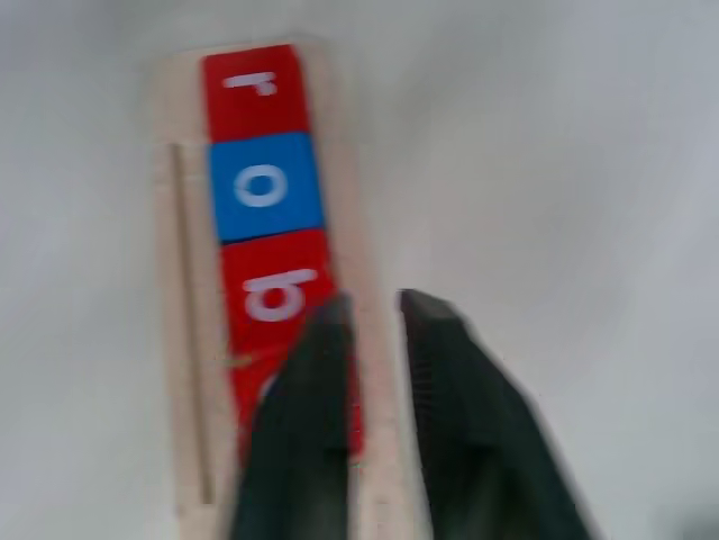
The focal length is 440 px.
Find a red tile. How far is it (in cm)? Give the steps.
Location: (253, 87)
Opposite edges: (205, 99), (302, 87)
Size in pixels = √((302 − 205)² + (99 − 87)²) = 98 px
Actual size ≈ 2.9 cm
Distance from the camera = focal length × actual size ÷ size in pixels = 440 × 2.9 ÷ 98 = 13.0 cm
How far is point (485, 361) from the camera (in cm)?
7.2
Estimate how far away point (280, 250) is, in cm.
11.9
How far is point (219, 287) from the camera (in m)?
0.124
